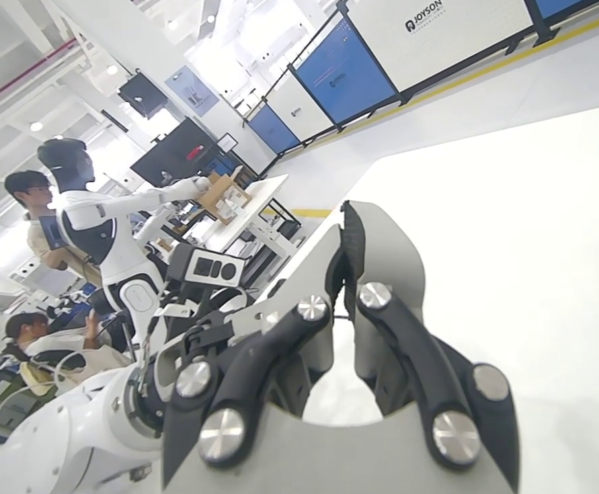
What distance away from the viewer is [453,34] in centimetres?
210.1

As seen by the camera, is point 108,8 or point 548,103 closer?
point 548,103

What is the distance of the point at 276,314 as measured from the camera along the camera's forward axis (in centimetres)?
9.5

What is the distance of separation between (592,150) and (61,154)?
204.4 centimetres

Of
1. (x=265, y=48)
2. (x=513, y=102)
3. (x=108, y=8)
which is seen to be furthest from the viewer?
(x=265, y=48)

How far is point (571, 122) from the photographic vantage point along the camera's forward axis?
1.043 ft

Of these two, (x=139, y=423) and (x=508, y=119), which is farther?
(x=508, y=119)

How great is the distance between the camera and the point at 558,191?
277 mm

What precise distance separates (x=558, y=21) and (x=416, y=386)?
2.756 meters

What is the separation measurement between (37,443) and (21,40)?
5.309m

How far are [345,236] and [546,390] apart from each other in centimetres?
21.7

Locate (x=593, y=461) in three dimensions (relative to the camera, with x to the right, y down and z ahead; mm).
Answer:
(183, 135, 161)

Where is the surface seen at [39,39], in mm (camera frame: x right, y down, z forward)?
(-2946, -2463, 4085)

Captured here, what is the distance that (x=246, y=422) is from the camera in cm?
6.8

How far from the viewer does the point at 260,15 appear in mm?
4810

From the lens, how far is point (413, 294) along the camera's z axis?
95mm

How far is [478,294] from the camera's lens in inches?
11.39

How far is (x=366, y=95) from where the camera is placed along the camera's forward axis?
3.256 metres

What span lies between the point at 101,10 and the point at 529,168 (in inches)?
164.22

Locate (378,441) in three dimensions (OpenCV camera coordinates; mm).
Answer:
(16, 39, 61)

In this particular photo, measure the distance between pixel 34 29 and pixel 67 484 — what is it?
17.300 feet

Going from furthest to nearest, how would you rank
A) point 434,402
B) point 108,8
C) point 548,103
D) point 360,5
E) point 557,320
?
point 108,8 > point 360,5 > point 548,103 > point 557,320 > point 434,402

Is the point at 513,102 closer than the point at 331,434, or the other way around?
the point at 331,434
